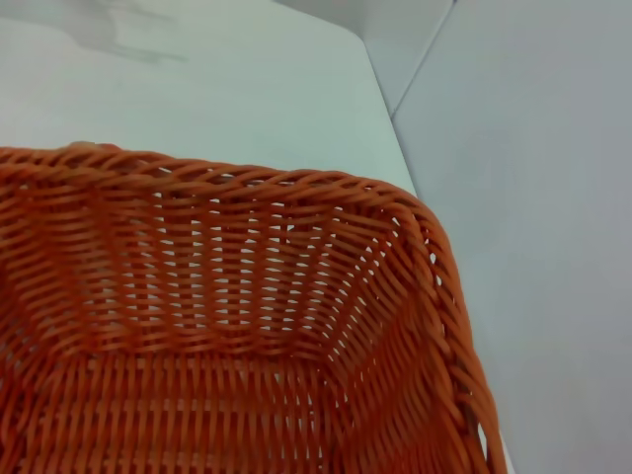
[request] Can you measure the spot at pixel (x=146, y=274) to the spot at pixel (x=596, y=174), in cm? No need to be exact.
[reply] 23 centimeters
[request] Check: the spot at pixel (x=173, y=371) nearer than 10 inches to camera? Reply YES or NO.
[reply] NO
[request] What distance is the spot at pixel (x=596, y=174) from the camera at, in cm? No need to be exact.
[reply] 32 centimeters
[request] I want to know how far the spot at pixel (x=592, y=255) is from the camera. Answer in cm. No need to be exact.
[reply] 31 centimeters
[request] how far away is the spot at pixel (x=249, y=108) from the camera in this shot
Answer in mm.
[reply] 524 millimeters
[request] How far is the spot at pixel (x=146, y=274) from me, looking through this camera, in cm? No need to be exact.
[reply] 27 centimeters
